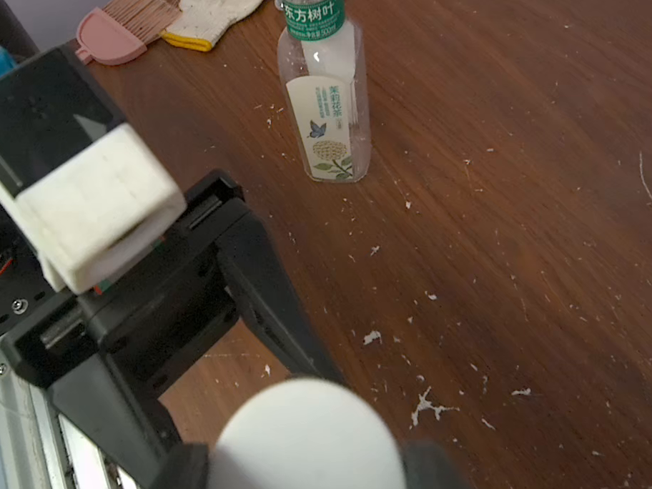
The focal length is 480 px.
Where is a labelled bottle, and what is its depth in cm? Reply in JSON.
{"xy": [321, 61], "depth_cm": 33.2}
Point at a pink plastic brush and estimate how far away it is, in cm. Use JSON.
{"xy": [116, 31], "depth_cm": 61.1}
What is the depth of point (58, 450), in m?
0.37
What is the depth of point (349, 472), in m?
0.08
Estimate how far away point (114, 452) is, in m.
0.15
